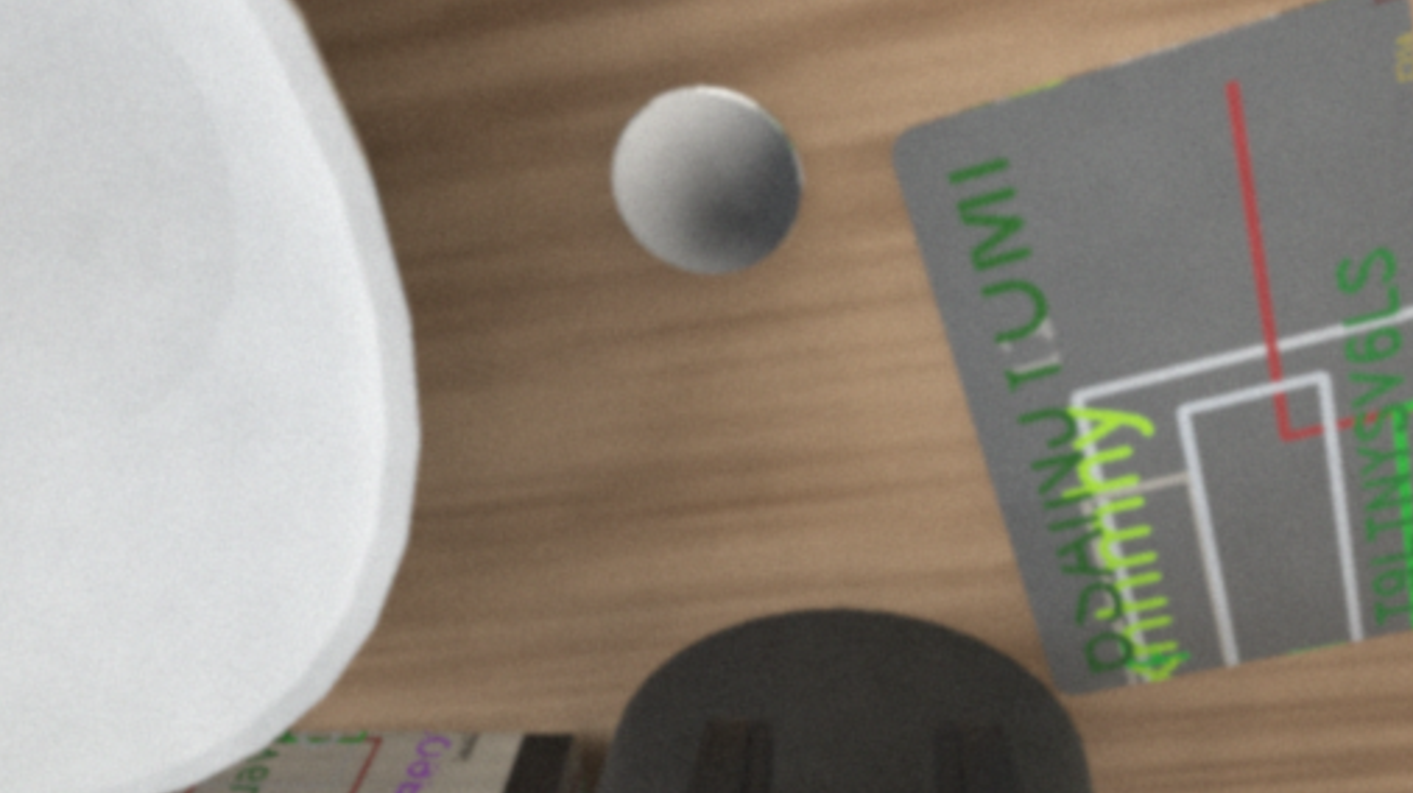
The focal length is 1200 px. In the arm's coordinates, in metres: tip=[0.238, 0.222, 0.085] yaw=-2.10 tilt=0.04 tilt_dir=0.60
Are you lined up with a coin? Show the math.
Coin: at (707, 180)
Going straight down, the gripper lands at: (865, 527)
Offset right in the picture ≈ -0.017 m
Offset up in the picture ≈ 0.048 m
Picture right, in the arm's axes = (cos(yaw), sin(yaw)) = (cos(-2.10), sin(-2.10)) = (-0.505, -0.863)
Picture up, in the arm's axes = (-sin(yaw), cos(yaw)) = (0.863, -0.505)
Move = offset right × picture right + offset up × picture up = -0.017 × (-0.505, -0.863) + 0.048 × (0.863, -0.505) = (0.050, -0.010) m
Target = tip + move = (0.238, 0.222) + (0.050, -0.010) = (0.288, 0.212) m
Length of the move = √(0.050² + (-0.010)²) = 0.051 m
Lined up (within 0.02 m)? 0.051 ≥ 0.02, so no
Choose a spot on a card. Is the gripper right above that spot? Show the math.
Card: at (1202, 342)
Going straight down, the gripper lands at: (865, 527)
Offset right in the picture ≈ 0.040 m
Offset up in the picture ≈ 0.029 m
Picture right, in the arm's axes = (cos(yaw), sin(yaw)) = (cos(-2.10), sin(-2.10)) = (-0.505, -0.863)
Picture up, in the arm's axes = (-sin(yaw), cos(yaw)) = (0.863, -0.505)
Move = offset right × picture right + offset up × picture up = 0.040 × (-0.505, -0.863) + 0.029 × (0.863, -0.505) = (0.005, -0.049) m
Target = tip + move = (0.238, 0.222) + (0.005, -0.049) = (0.243, 0.173) m
Length of the move = √(0.005² + (-0.049)²) = 0.049 m
Lined up (within 0.02 m)? 0.049 ≥ 0.02, so no
